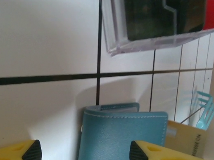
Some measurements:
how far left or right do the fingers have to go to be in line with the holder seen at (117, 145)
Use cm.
From here, 2.3 centimeters right.
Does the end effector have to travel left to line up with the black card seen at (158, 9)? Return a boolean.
False
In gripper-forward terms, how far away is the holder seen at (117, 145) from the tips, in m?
I'd say 0.018 meters.
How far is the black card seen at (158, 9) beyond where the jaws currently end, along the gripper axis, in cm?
The black card seen at (158, 9) is 6.0 centimeters ahead.
